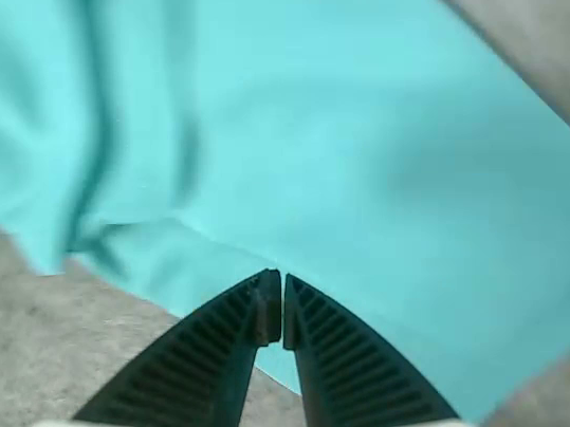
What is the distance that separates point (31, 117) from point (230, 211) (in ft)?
0.252

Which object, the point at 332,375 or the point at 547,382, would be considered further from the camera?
the point at 547,382

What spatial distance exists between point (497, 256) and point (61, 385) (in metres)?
0.206

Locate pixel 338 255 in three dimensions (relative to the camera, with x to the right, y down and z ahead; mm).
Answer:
(22, 17, 190)

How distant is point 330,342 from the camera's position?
103mm

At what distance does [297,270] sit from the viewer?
195 millimetres

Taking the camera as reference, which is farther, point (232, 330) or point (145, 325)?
point (145, 325)

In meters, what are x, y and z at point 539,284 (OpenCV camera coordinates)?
(0.104, 0.029, 0.189)

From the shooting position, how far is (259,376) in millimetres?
224

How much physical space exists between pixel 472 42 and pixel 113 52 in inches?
4.62

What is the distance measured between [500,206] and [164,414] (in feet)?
0.466

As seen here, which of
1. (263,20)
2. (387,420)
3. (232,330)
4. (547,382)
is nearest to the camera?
(387,420)

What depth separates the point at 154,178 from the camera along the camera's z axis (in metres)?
0.181

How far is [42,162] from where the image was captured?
0.182m

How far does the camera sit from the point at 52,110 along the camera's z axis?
172 millimetres

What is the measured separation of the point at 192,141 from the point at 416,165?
8.1 centimetres

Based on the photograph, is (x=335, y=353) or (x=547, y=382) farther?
(x=547, y=382)

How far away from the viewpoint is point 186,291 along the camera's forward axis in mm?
204

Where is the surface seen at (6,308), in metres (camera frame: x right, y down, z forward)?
(-0.120, 0.041, 0.215)

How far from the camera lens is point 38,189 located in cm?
18.7

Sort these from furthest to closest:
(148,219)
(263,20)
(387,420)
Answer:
1. (148,219)
2. (263,20)
3. (387,420)

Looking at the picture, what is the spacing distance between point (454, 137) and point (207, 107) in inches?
3.42

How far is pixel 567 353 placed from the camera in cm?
20.5
